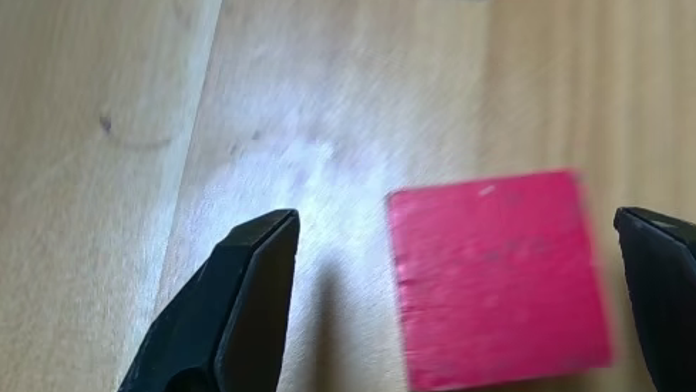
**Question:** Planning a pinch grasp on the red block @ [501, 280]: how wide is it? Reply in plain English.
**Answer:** Just about 38mm.

